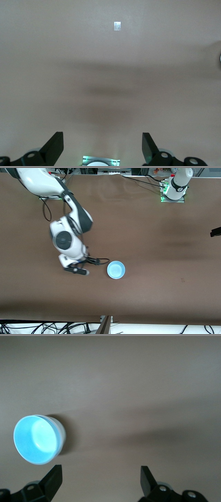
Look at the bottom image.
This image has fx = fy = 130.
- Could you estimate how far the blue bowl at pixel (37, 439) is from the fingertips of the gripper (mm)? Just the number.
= 264
